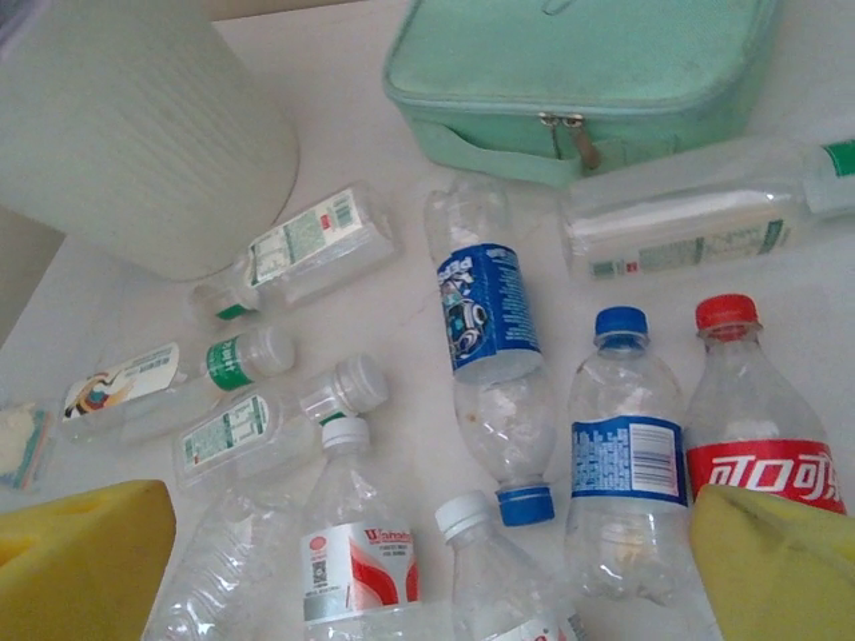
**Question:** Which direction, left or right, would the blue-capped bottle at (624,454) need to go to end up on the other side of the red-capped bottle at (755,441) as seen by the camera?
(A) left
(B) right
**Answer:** B

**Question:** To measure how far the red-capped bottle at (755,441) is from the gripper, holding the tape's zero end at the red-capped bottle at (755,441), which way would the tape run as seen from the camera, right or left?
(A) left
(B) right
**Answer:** A

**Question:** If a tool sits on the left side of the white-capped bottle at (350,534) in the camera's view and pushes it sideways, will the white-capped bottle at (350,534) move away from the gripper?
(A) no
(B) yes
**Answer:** A

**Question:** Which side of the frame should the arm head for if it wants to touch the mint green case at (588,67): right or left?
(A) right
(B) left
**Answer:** A

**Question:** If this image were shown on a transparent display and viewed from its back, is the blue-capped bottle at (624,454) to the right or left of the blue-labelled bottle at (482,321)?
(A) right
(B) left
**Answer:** B

